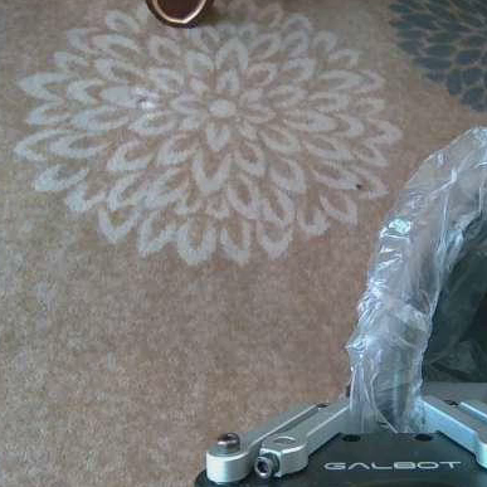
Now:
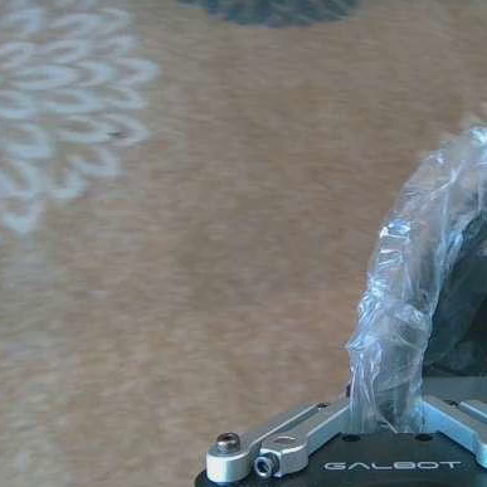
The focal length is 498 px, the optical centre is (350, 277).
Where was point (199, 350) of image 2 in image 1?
hidden
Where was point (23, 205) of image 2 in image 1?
[277, 231]
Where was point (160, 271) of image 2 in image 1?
hidden
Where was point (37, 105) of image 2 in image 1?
[300, 144]
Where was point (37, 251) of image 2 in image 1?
[282, 275]
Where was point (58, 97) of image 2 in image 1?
[317, 141]
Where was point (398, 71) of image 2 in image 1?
out of view
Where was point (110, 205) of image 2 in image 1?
[346, 250]
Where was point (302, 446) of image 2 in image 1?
moved
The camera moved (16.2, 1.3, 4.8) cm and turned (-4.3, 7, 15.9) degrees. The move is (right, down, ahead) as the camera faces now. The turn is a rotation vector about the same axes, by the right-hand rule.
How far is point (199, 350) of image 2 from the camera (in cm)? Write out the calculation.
In image 1: hidden, so can't triangulate
Estimated depth: about 46.1 cm
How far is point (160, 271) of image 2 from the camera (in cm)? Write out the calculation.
In image 1: hidden, so can't triangulate
Estimated depth: about 48.9 cm
